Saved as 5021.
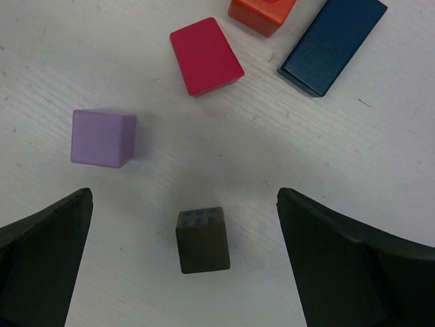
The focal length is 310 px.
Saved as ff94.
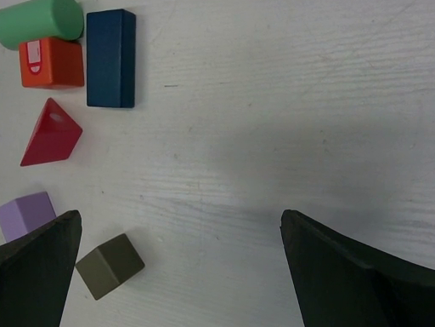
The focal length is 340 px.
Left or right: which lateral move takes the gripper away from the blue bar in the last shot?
right

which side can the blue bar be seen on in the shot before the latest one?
right

